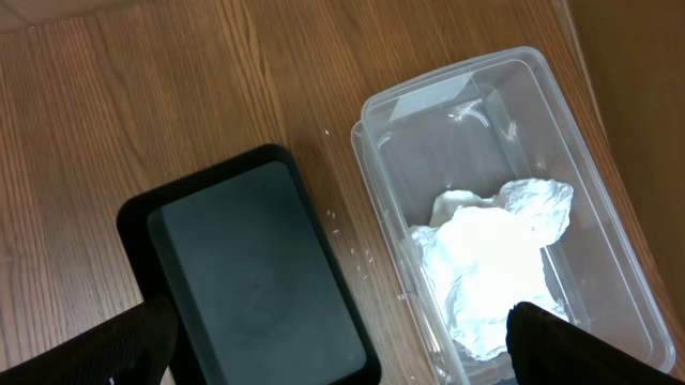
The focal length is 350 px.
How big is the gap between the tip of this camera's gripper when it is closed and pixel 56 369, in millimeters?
61

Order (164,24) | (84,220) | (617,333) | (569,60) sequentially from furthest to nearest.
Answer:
(569,60), (164,24), (84,220), (617,333)

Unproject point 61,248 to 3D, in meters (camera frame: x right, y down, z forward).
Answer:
(-0.307, 0.059, 0.373)

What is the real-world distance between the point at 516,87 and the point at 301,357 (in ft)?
1.22

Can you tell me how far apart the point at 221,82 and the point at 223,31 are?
66 mm

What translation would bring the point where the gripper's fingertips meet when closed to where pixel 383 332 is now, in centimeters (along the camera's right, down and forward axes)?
(4.5, 12.0, 29.2)

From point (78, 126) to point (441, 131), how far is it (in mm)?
419

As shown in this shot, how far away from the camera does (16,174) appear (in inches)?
14.94

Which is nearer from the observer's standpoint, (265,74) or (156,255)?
(156,255)

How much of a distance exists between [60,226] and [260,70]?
28.2 centimetres

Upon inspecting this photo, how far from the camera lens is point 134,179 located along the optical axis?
0.39 m

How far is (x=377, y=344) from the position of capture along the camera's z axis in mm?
385

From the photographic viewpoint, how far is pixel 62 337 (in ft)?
1.19

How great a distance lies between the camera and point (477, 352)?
336 mm

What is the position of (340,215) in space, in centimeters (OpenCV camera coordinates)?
(-0.4, 2.5, 40.0)

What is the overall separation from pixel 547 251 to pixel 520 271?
7.7 centimetres

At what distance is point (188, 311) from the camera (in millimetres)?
374

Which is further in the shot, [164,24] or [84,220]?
[164,24]

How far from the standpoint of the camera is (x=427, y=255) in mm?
348

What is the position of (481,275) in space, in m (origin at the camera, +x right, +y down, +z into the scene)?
(0.135, 0.081, 0.344)

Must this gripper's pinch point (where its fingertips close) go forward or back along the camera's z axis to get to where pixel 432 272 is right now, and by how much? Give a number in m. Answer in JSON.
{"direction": "forward", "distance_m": 0.256}

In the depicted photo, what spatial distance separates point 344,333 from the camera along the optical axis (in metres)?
0.38

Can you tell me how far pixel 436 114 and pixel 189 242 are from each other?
31.8cm

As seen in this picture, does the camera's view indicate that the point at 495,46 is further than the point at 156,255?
Yes

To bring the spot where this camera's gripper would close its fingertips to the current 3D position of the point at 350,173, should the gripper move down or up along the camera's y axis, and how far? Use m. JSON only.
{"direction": "up", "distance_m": 0.057}

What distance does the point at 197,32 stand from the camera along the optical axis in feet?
1.36

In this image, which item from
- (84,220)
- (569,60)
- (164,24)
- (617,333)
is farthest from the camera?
(569,60)
